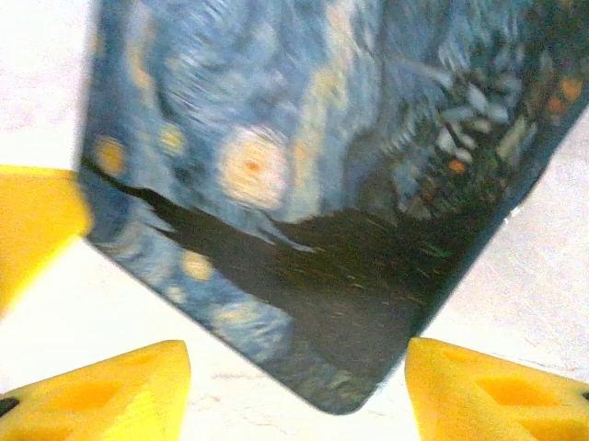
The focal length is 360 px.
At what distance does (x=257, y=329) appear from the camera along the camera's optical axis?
0.377ft

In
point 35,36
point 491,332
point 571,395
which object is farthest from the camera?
point 35,36

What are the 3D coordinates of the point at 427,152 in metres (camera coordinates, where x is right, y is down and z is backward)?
(0.032, -0.016, -0.085)

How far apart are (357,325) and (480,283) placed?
0.275ft

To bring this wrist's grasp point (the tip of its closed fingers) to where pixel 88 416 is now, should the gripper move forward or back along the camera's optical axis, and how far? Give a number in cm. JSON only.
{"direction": "back", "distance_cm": 3.4}

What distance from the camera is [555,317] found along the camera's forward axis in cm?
14.8

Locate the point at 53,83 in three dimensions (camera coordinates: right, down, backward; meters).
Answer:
(-0.153, -0.090, -0.232)

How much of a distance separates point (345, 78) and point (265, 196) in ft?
0.123

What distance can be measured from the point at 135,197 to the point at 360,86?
8.1 centimetres

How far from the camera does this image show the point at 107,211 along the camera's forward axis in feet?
0.420

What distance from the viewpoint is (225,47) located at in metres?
0.096

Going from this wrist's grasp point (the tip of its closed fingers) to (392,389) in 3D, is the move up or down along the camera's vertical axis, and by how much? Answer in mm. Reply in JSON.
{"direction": "down", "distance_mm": 53}

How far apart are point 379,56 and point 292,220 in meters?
0.047

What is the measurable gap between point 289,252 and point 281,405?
0.159 metres

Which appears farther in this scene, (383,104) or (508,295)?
(508,295)

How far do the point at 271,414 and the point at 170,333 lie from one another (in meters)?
0.086

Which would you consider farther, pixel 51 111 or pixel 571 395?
pixel 51 111

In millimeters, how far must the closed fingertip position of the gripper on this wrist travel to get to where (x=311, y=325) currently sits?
16

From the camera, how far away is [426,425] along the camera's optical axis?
8.1 cm

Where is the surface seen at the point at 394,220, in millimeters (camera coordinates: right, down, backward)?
(26, 0, -91)

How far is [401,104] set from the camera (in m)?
0.084

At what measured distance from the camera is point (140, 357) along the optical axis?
0.266ft

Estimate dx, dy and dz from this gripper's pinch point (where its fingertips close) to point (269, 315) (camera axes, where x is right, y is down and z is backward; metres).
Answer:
(-0.008, -0.006, -0.019)

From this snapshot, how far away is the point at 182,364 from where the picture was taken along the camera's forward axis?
9.0 centimetres

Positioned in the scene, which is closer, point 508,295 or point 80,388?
point 80,388

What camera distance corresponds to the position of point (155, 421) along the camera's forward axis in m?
0.074

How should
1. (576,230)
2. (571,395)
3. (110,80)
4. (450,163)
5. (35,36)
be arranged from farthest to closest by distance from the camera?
1. (35,36)
2. (576,230)
3. (110,80)
4. (450,163)
5. (571,395)
